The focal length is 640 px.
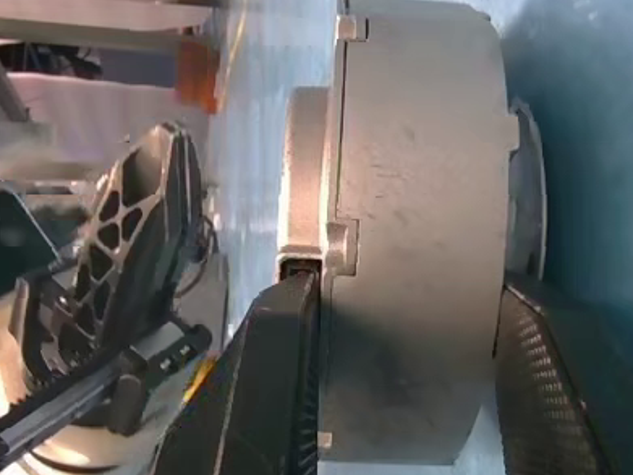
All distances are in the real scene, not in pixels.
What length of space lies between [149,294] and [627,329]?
0.437 feet

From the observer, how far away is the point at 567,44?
0.12m

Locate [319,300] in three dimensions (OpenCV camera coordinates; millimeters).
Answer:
(0, 9, 90)

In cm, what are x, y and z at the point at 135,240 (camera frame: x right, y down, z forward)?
(-5.0, 0.1, 18.0)

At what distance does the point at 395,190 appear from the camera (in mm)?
89

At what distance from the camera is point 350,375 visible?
3.71 inches

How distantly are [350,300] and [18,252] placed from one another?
170 mm

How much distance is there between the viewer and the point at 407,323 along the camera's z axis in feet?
0.30

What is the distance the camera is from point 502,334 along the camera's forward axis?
8.9 centimetres

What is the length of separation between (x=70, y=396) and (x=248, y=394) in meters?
0.14

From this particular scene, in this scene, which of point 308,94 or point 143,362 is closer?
point 308,94

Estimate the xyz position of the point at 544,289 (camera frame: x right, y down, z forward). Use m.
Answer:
(0.030, 0.007, 0.085)

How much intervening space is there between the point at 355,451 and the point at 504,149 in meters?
0.05

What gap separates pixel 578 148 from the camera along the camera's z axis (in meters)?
0.12

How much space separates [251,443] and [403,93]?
0.05m

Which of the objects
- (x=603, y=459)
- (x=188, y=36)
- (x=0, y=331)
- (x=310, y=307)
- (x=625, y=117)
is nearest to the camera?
(x=603, y=459)

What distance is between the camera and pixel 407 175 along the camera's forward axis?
3.52 inches

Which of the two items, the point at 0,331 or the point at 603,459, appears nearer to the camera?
the point at 603,459

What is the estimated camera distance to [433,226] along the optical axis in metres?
0.09

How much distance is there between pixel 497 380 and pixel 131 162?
12.9cm

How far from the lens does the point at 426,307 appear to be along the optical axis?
90 millimetres

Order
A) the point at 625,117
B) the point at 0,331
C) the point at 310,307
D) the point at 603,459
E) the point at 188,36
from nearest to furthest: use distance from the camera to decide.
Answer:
the point at 603,459 → the point at 310,307 → the point at 625,117 → the point at 0,331 → the point at 188,36

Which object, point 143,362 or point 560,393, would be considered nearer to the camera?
point 560,393
